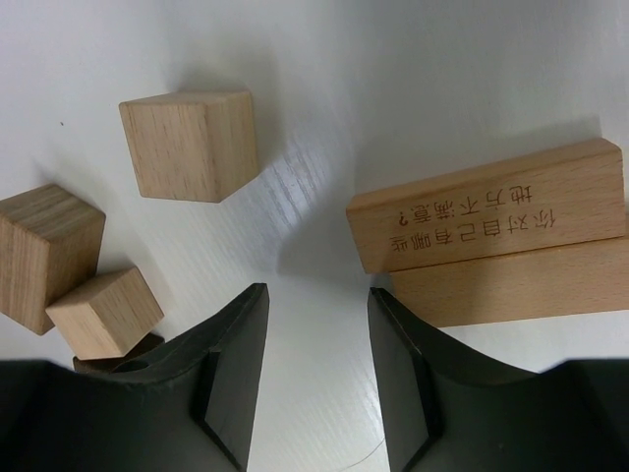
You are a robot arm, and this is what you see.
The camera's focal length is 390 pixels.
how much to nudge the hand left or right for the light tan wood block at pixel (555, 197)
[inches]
2.6 inches right
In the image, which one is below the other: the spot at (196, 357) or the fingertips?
The spot at (196, 357)
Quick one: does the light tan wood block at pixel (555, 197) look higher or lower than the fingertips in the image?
Higher
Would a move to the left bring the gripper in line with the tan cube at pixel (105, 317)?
Yes
